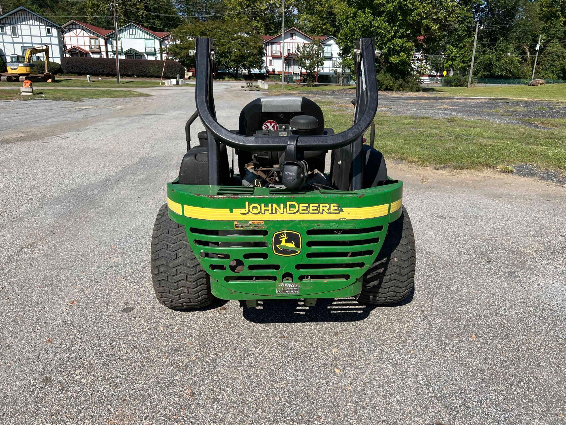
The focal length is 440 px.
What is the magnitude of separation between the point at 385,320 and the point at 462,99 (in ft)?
94.0

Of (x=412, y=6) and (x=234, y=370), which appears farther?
(x=412, y=6)

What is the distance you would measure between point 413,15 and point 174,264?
40535 millimetres

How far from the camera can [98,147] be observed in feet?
33.0

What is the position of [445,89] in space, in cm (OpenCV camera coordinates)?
(1711, -1302, 4603)

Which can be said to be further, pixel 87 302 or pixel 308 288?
pixel 87 302

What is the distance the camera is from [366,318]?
3217 millimetres

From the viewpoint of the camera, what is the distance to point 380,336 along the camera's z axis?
9.84ft

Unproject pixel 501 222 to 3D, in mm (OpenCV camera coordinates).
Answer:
(2684, 124, 5363)

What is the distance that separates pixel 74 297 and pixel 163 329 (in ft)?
3.05

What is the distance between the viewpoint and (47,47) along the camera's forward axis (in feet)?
110

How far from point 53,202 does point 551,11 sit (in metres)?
65.3

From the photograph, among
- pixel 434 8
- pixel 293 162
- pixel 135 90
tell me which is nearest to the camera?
pixel 293 162

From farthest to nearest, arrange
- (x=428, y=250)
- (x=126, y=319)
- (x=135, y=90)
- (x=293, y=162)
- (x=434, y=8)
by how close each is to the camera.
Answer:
(x=434, y=8) → (x=135, y=90) → (x=428, y=250) → (x=126, y=319) → (x=293, y=162)

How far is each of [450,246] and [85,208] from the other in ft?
15.0

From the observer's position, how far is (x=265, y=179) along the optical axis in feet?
11.4

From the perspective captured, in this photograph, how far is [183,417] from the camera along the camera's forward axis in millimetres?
2285

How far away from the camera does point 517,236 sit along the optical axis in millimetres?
4887

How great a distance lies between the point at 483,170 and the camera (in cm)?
805

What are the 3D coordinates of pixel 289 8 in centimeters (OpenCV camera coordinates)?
(113, -3617, 7719)

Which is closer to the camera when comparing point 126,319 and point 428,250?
point 126,319

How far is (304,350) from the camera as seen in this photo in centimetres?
285

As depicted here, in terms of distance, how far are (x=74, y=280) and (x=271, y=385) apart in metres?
2.15
